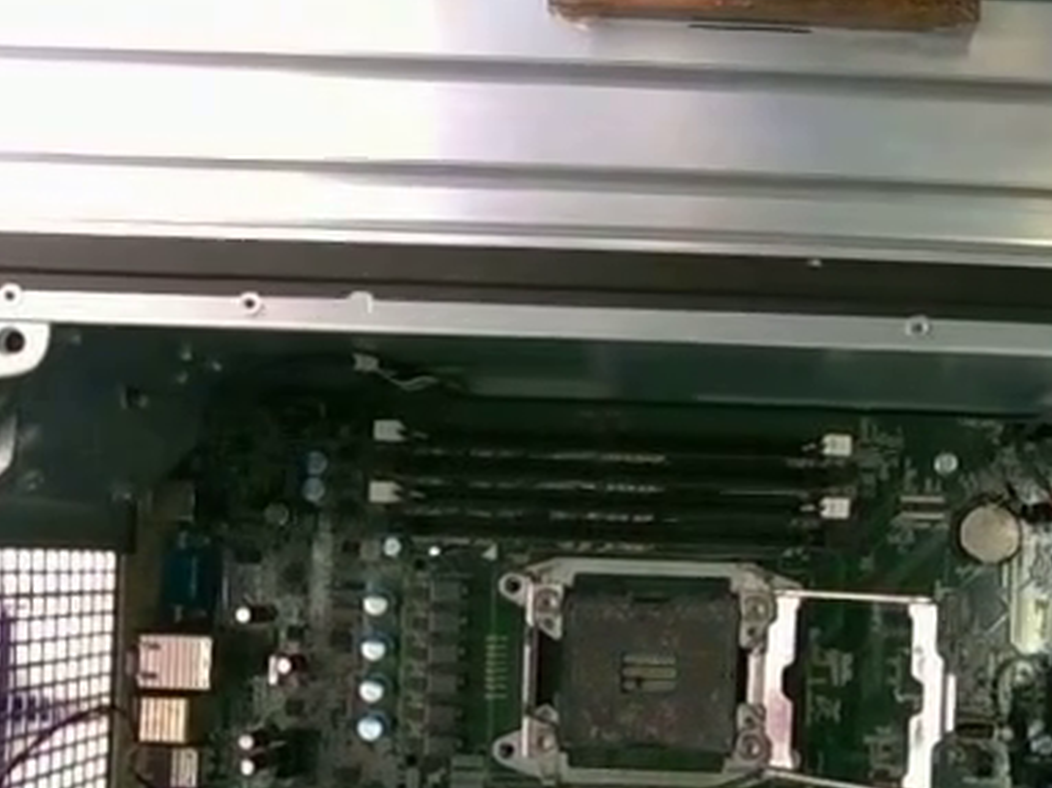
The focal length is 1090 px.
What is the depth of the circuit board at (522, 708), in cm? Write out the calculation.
Actual size: about 26.7 cm
Opposite edges: (212, 708), (1006, 708)
Size in pixels = 1006 - 212 = 794 px
Distance from the camera = focal length * actual size / size in pixels = 1090 * 26.7 / 794 = 36.7 cm
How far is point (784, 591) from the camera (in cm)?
36.3
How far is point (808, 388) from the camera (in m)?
0.340
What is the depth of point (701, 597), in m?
0.369
